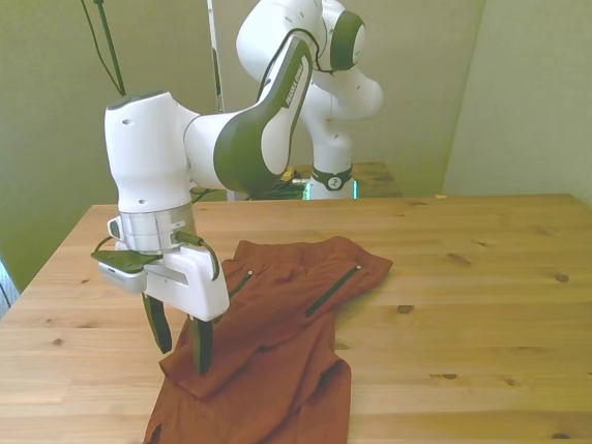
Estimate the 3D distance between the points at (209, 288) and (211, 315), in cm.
3.2
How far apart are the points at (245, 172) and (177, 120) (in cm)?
9.9
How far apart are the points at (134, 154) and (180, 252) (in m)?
0.12
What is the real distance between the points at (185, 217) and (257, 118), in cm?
14.2
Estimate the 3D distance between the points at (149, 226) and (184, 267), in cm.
6.2
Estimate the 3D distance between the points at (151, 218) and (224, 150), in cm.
11.2
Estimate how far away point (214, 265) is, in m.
0.45
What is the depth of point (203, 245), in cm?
44.9
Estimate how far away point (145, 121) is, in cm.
43.6
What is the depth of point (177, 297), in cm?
49.0
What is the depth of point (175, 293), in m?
0.49
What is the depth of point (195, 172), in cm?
50.8
